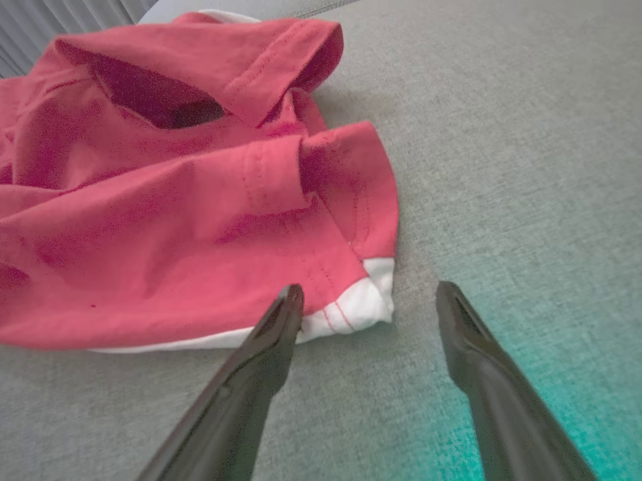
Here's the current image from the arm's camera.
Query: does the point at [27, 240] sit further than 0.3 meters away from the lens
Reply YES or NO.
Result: NO
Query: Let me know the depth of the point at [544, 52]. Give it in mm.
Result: About 159 millimeters.
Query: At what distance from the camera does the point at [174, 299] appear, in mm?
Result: It's about 124 millimeters away.
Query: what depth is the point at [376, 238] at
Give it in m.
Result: Close to 0.114 meters.
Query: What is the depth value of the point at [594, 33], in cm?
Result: 15.9 centimeters from the camera.
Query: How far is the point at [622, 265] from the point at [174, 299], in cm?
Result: My estimate is 14.7 centimeters.
